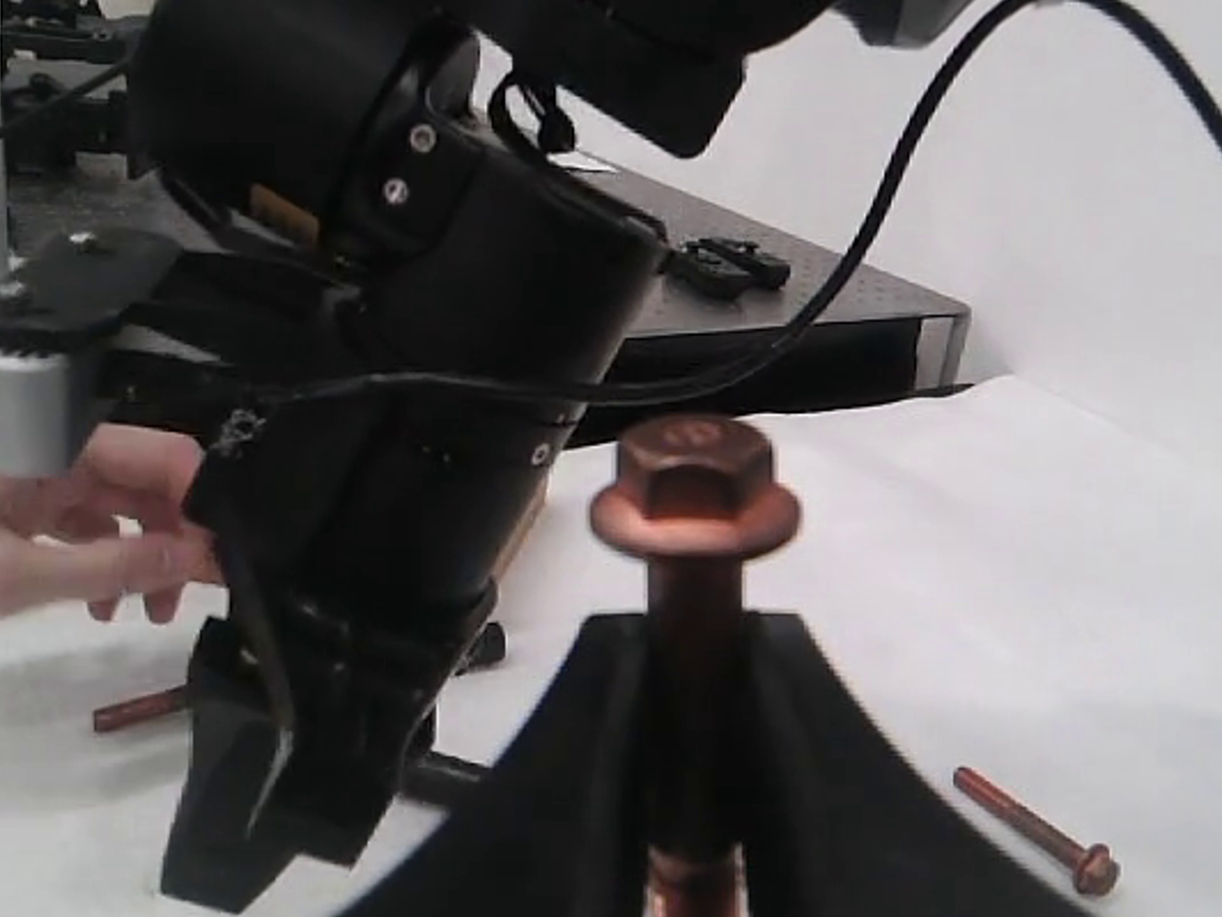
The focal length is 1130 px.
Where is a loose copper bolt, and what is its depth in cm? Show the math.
Position in the image: (1037, 833)
Edge pixels: (979, 772), (1113, 887)
Apparent span = sqrt((1113 - 979)^2 + (887 - 772)^2) = 177 px
True span: about 6.9 cm
Depth = focal length * true span / apparent span = 1130 * 6.9 / 177 = 44.1 cm
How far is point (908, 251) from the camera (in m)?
1.037
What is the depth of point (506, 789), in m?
0.083
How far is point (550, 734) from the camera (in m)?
0.090
